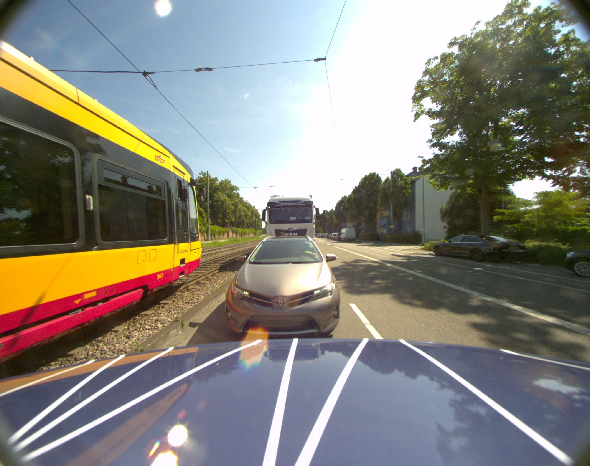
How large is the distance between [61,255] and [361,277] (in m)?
7.19

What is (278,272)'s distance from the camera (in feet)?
11.7

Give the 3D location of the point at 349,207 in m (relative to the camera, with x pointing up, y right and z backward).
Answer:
(7.09, 13.43, -52.08)

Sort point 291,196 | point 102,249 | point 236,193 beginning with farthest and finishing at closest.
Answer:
point 236,193 > point 291,196 > point 102,249

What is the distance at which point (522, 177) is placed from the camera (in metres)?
13.8

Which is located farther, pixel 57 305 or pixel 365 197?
pixel 365 197

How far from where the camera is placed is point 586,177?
22.3 metres

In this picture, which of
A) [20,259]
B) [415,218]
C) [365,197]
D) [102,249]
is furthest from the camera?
[365,197]

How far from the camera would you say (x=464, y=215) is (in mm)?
19486

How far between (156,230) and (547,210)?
72.9ft

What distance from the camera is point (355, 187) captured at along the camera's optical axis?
4287cm

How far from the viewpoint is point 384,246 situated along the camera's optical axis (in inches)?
970

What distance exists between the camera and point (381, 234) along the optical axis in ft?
124

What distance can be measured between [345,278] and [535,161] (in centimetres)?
1441

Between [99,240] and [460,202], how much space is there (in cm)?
2521

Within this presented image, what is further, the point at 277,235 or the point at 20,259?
the point at 277,235

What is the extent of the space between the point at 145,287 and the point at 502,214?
25446 millimetres

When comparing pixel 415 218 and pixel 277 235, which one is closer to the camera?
pixel 277 235

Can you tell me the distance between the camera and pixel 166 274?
14.8 feet

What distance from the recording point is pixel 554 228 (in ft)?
44.7

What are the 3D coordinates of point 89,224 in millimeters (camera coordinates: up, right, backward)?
(179, -3426, -3429)

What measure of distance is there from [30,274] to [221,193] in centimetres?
5291

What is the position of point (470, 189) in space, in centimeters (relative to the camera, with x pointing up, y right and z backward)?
(364, 1390, -1653)
